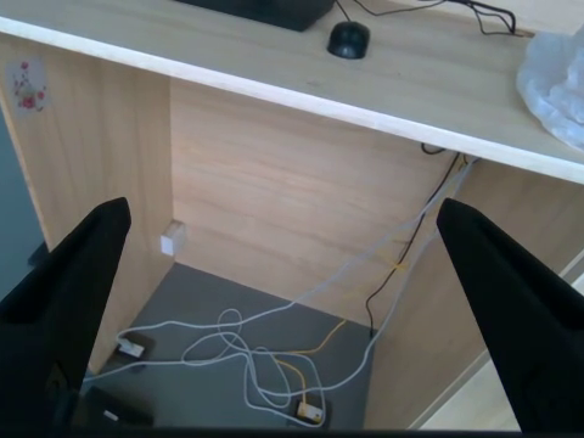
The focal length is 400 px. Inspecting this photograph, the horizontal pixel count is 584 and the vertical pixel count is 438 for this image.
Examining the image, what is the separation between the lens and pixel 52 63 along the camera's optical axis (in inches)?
23.32

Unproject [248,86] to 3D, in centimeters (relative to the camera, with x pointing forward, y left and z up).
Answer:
(42.0, 4.6, 13.8)

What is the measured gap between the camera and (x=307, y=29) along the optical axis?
570mm

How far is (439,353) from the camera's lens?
0.77 metres

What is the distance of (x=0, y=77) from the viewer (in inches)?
20.25

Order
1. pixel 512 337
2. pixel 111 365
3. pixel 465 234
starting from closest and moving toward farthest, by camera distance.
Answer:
pixel 512 337
pixel 465 234
pixel 111 365

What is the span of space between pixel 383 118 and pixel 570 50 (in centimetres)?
22.8

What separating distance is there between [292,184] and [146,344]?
2.074 ft

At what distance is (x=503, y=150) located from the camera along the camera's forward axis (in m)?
0.40

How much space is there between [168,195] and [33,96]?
560mm

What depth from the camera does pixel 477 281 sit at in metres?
0.11

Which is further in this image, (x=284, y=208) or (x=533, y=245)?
(x=284, y=208)

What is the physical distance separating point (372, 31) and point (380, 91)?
0.715 feet

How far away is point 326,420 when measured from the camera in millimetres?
1102

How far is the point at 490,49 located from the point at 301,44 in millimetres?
315

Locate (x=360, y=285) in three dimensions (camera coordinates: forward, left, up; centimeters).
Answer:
(121.8, -20.1, -19.9)

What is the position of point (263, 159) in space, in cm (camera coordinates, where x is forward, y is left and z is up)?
(101.4, 7.5, 14.7)

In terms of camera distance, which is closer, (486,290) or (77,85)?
(486,290)

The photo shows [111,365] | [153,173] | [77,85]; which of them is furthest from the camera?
[111,365]

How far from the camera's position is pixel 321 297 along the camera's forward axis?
4.234ft

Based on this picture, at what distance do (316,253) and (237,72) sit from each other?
2.638 ft

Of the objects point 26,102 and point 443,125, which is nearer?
point 443,125

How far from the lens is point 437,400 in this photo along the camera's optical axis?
0.72m
